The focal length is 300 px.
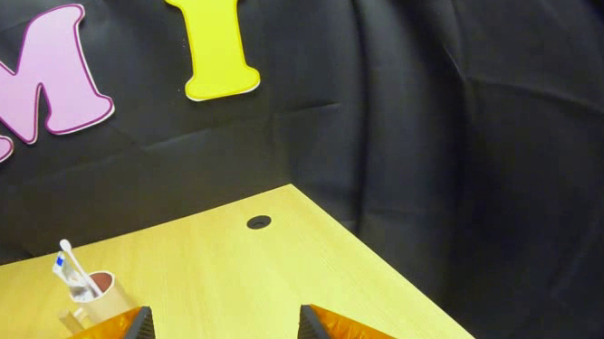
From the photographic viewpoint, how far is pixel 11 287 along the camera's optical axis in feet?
1.16

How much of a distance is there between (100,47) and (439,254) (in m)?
0.92

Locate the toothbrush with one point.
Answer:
(68, 249)

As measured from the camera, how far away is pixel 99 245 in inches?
21.56

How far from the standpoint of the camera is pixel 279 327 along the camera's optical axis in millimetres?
332

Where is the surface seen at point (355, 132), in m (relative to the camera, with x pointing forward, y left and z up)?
(0.697, -0.133, 0.101)

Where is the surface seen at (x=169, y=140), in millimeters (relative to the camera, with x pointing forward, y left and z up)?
(567, 275, 73)

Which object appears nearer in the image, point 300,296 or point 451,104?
point 300,296

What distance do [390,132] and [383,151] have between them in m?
0.05

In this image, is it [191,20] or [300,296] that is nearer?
[300,296]

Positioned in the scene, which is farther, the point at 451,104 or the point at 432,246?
the point at 432,246

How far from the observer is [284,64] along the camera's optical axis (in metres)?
0.61

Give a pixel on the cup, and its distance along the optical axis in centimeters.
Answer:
(110, 296), 30.0 centimeters

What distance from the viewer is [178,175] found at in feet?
1.99

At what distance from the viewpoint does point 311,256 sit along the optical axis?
0.48m

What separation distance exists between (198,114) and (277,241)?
33.7 cm

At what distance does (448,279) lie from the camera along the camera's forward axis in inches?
25.40

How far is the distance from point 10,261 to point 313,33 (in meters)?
1.04

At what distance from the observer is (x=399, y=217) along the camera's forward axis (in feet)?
2.26
